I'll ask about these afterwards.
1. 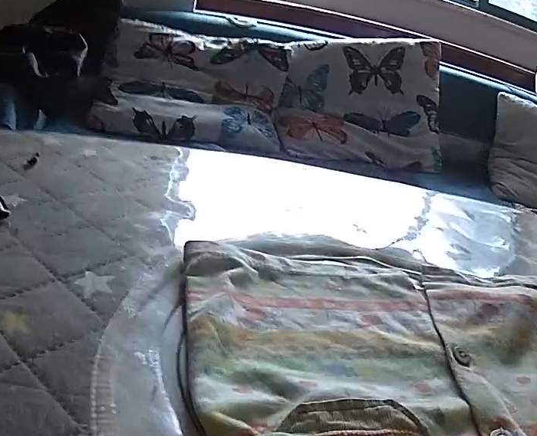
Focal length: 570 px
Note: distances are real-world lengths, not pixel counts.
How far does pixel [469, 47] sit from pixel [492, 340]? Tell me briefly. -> Looks like 2.68 m.
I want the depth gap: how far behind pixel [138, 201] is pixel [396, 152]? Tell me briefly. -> 1.48 m behind.
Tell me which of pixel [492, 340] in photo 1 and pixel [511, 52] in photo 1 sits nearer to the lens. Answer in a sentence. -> Pixel [492, 340] in photo 1 sits closer.
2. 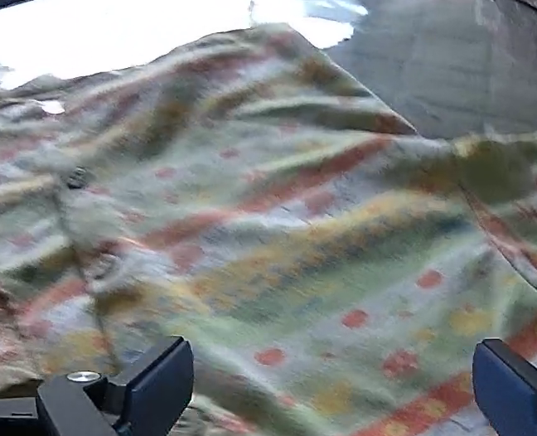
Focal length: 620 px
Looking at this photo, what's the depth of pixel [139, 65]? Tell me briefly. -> Maybe 0.40 m.
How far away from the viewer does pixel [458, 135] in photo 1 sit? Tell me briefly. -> Estimated at 2.07 m.
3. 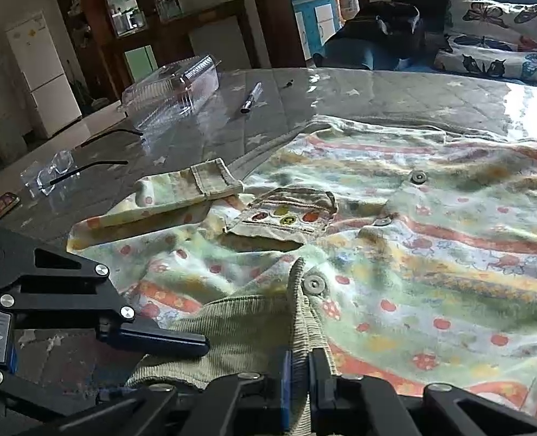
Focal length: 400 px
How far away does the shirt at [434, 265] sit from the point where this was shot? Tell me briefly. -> Somewhere near 0.24 m.
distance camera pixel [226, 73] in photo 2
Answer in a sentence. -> I'd say 0.37 m.
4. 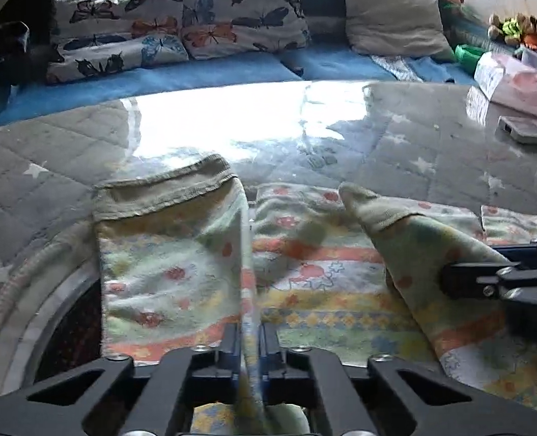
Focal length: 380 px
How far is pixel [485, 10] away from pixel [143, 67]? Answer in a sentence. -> It comes to 1.97 m.
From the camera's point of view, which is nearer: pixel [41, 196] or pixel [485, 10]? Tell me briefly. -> Looks like pixel [41, 196].
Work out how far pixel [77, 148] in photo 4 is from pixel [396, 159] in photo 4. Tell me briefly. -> Around 0.30 m, point to point.
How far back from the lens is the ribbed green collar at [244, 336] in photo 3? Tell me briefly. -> 0.22 m, roughly.
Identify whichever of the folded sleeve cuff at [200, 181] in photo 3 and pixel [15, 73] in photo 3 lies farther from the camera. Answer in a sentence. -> The farther one is pixel [15, 73] in photo 3.
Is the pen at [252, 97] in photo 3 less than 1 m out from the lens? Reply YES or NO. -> YES
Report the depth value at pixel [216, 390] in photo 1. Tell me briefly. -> Maybe 0.25 m.
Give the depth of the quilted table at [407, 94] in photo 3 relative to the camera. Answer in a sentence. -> The camera is 0.51 m from the quilted table at [407, 94] in photo 3.
